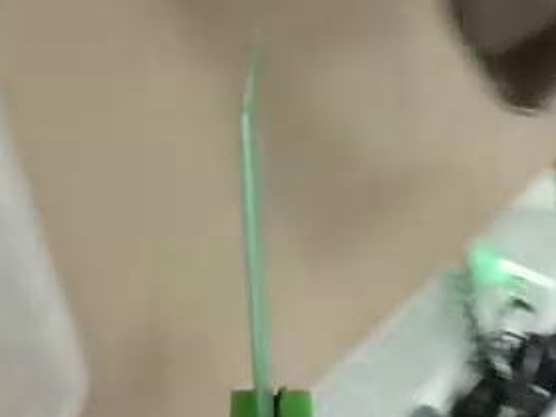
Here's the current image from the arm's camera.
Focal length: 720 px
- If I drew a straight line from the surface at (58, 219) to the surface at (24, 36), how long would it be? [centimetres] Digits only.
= 10.5
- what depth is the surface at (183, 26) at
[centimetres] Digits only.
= 42.6
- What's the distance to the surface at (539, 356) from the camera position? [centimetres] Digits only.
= 114.7
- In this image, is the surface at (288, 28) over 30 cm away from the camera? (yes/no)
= Yes.
